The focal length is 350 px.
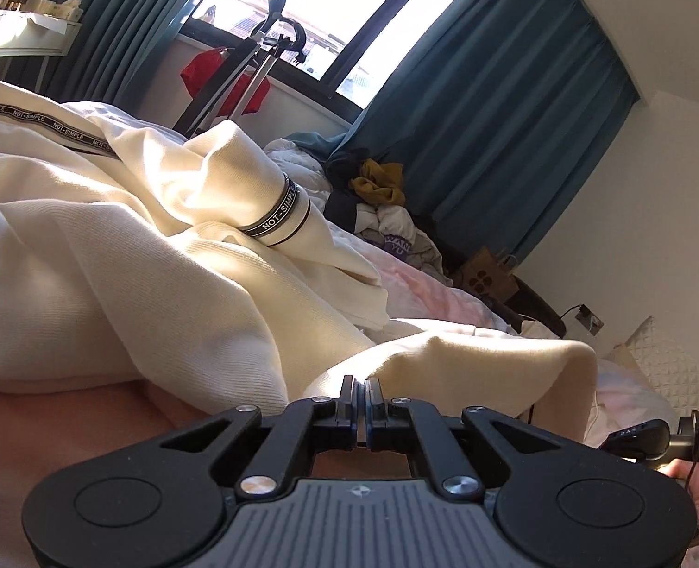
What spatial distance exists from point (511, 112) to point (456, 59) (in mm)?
450

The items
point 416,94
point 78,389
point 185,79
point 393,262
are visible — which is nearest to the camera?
point 78,389

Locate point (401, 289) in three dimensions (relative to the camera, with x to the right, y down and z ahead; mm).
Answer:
(87, 9, 566)

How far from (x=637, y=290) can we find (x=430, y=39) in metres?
1.560

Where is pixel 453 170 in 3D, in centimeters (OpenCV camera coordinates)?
(53.4, -59.2, 165.8)

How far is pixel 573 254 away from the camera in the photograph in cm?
170.2

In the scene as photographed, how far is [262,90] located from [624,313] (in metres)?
1.985

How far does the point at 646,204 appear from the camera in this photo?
53.14 inches

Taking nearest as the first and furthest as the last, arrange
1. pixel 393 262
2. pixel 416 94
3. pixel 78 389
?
pixel 78 389, pixel 393 262, pixel 416 94

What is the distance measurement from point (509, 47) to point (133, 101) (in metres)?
1.838

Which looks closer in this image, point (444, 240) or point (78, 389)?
point (78, 389)

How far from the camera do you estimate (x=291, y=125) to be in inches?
56.71

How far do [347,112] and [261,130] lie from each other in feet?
1.436

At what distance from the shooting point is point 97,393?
0.447 ft

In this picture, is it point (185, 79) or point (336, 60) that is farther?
point (336, 60)

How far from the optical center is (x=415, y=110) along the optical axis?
1409 mm

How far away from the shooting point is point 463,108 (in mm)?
1476

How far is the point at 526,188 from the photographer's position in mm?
1780

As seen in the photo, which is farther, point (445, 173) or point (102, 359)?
point (445, 173)

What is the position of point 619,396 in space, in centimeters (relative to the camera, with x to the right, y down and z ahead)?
(78.5, 31.8, 73.3)

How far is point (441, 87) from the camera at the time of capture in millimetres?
1378

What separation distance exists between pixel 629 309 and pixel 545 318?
1.555 feet

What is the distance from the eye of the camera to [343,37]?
4.607 ft
